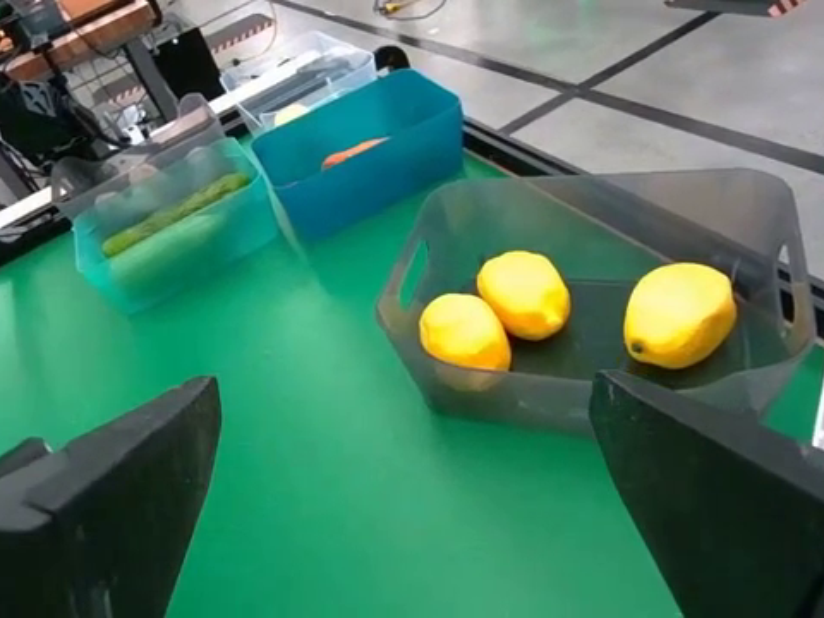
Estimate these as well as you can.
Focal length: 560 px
1. Quick sanity check: is the grey basket at x=757, y=224 closer than 140 millimetres to the end effector tips? Reply YES or NO.
NO
